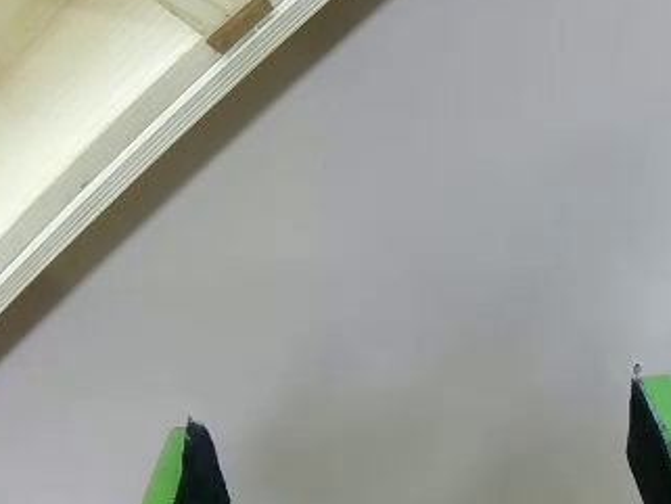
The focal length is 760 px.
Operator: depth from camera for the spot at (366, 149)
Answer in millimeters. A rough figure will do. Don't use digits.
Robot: Two hundred fifty-three millimetres
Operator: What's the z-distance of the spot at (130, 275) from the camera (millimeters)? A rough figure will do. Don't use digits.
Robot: Two hundred seventy-four millimetres
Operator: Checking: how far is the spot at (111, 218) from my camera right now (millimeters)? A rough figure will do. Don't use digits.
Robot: Two hundred seventy-six millimetres
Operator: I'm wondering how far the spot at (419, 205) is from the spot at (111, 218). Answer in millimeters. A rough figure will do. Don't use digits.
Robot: One hundred fifteen millimetres
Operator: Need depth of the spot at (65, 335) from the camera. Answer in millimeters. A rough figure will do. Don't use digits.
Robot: Two hundred eighty millimetres
